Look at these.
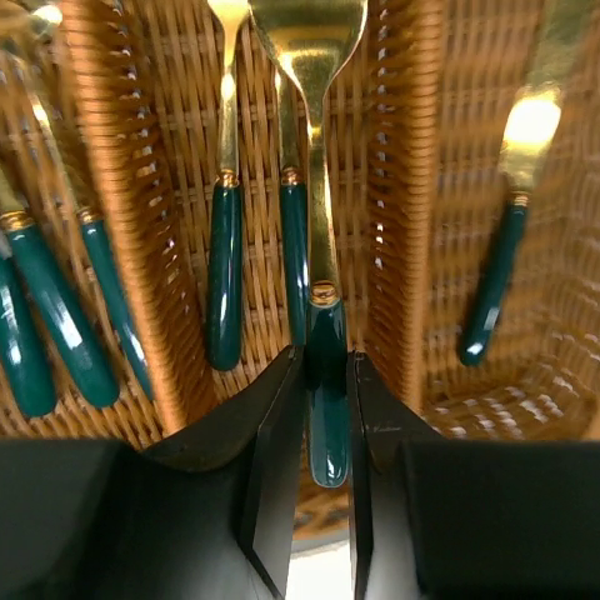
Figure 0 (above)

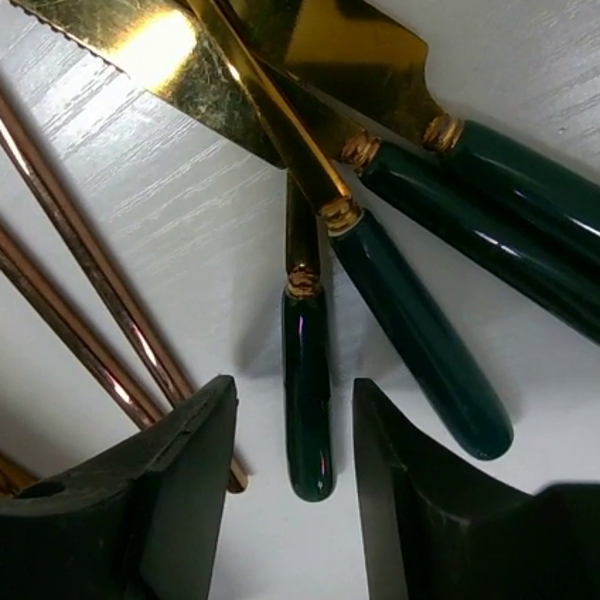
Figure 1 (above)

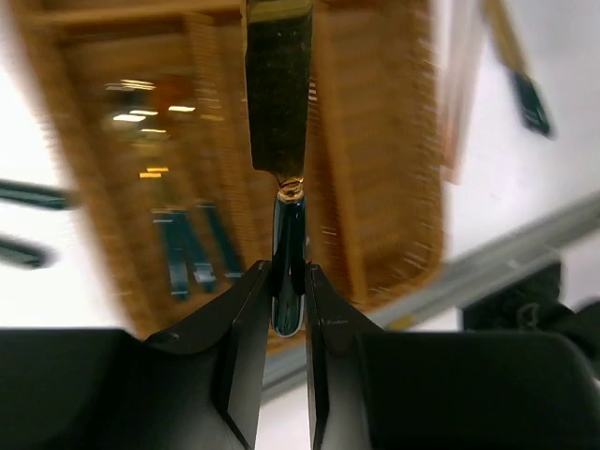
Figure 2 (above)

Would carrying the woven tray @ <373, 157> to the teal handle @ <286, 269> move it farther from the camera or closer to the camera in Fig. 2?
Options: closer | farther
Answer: closer
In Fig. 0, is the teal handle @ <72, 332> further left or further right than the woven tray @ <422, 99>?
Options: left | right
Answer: left
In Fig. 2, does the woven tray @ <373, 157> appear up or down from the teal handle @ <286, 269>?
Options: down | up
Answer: up
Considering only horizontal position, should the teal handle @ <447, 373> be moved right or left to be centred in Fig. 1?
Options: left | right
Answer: left
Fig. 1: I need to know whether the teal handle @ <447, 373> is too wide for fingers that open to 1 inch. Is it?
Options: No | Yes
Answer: No
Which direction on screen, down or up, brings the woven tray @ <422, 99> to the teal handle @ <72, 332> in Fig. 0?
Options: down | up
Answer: down
